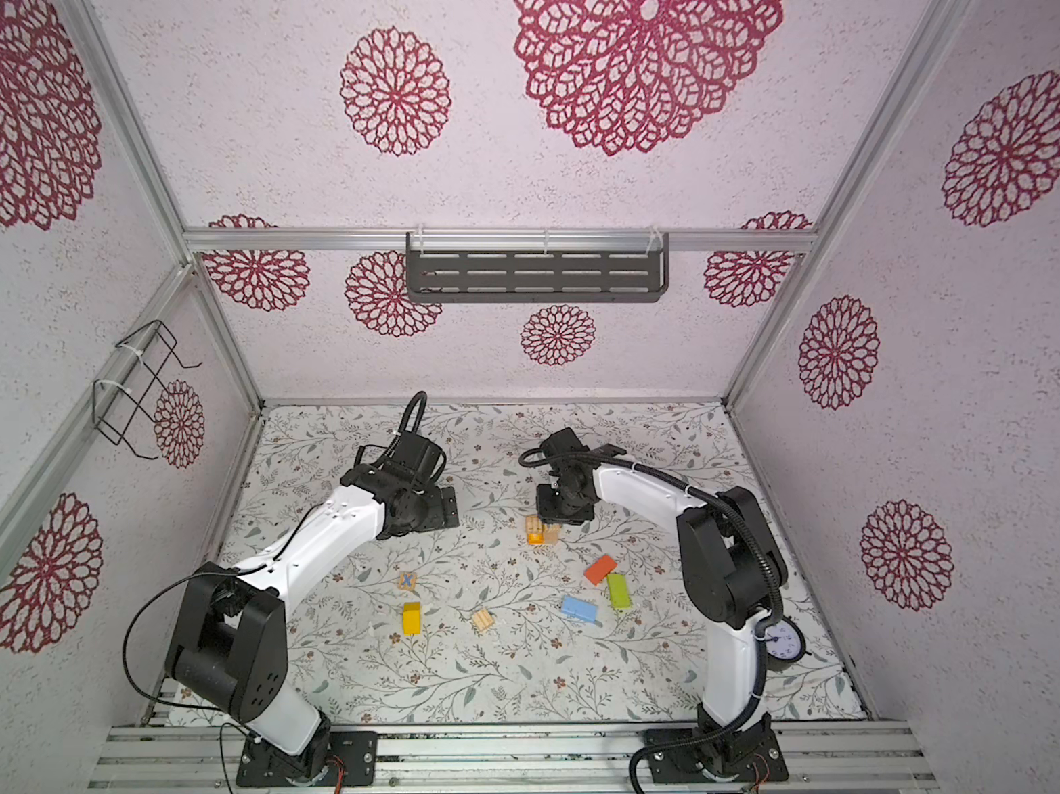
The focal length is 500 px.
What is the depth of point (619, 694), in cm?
81.9
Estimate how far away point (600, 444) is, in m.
1.16
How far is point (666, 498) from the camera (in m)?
0.60
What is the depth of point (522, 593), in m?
0.93
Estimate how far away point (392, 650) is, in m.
0.86
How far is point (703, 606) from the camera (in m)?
0.56
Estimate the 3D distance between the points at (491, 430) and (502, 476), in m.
0.14
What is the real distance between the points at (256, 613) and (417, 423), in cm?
43.5
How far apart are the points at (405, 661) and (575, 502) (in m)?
0.39
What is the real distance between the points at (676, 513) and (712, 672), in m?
0.23
